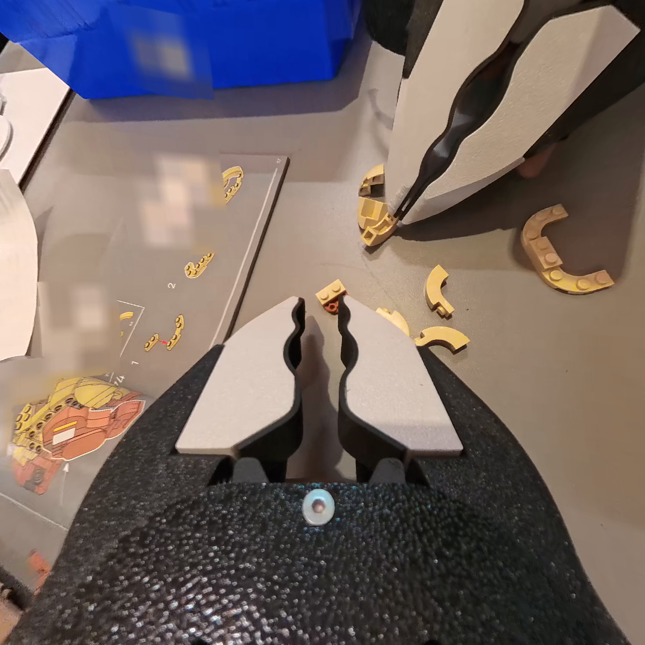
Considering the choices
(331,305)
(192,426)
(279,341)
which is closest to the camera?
(192,426)

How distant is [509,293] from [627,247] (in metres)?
0.057

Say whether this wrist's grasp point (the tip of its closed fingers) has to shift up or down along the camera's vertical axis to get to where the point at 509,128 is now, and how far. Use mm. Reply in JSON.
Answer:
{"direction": "up", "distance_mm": 67}

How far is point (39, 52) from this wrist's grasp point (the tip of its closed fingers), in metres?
0.335

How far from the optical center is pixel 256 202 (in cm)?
18.8

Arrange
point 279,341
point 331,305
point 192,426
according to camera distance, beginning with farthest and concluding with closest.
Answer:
point 331,305 > point 279,341 > point 192,426

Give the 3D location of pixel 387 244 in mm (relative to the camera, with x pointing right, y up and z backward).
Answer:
(38, 47, -161)

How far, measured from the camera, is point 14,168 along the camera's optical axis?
0.267 meters

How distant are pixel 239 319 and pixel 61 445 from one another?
103 millimetres

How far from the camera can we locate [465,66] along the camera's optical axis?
0.104 m

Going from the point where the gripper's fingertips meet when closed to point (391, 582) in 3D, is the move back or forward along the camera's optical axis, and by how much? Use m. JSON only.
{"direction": "back", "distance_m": 0.102}

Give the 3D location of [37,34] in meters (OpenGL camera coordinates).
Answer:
(-0.225, 0.227, -0.213)

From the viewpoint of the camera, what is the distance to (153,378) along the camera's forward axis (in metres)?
0.168

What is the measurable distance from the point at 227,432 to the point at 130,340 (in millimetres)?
156

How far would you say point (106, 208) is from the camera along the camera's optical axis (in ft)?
0.740

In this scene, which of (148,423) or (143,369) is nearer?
(148,423)

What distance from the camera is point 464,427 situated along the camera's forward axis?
6.7cm

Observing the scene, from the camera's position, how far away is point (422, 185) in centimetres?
13.2

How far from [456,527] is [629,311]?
0.146 metres

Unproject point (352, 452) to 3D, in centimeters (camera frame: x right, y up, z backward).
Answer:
(0.8, -3.5, -7.4)

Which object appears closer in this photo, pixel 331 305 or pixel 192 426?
pixel 192 426

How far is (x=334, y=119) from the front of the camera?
0.637 ft

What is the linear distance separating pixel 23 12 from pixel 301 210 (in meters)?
0.258

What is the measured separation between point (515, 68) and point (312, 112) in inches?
5.59

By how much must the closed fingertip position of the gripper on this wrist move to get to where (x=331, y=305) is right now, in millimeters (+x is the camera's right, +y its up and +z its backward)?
(6, -1, -12)

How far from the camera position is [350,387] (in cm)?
7.8

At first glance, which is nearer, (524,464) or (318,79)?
(524,464)
